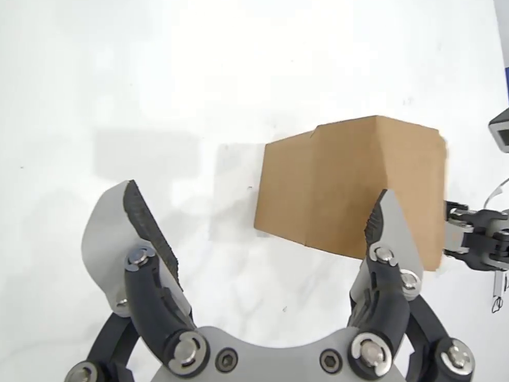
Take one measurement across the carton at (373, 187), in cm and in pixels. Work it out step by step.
Real size ~ 13.8 cm
Edges: (262, 168), (443, 200)
Size in the image = sqrt((443 - 262)**2 + (200 - 168)**2) = 184 px
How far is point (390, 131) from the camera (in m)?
0.13
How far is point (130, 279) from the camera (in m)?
0.07
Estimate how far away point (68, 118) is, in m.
0.15
